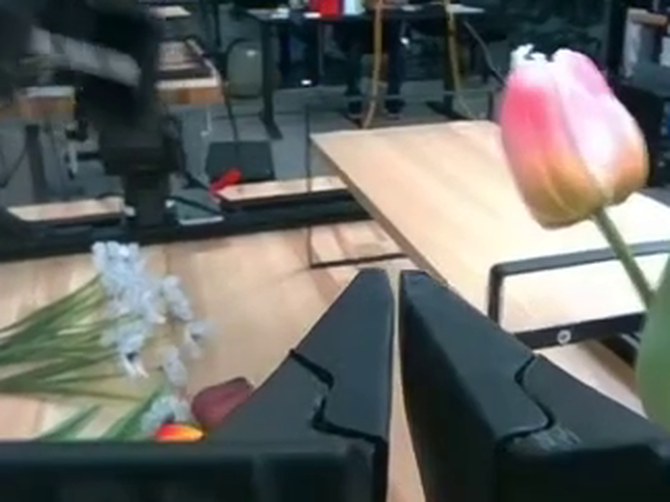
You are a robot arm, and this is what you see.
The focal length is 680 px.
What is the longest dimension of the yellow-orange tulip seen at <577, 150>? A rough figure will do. 5cm
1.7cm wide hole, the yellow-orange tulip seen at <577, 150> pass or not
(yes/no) no
